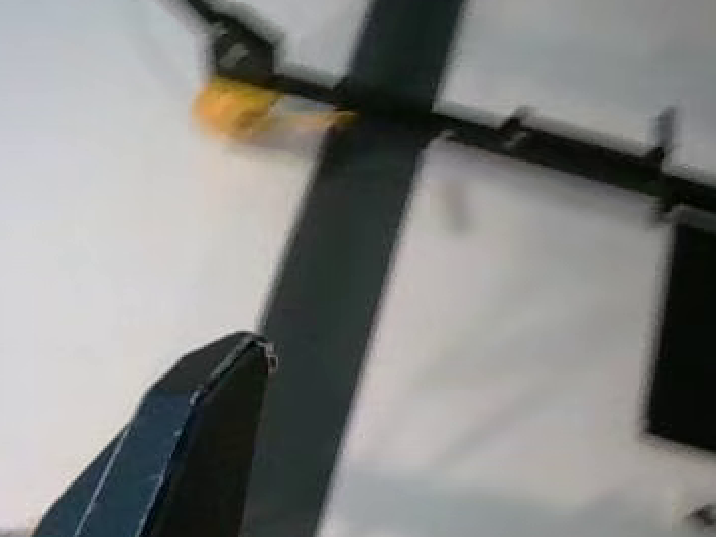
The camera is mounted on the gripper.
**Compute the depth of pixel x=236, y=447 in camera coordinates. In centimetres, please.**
About 9.6 cm.

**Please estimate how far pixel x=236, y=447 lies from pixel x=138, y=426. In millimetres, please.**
Close to 15 mm.

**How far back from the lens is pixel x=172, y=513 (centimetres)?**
Roughly 7.8 cm.

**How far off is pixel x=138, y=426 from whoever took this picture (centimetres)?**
About 8.5 cm from the camera.

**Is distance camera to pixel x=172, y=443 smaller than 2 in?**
nope

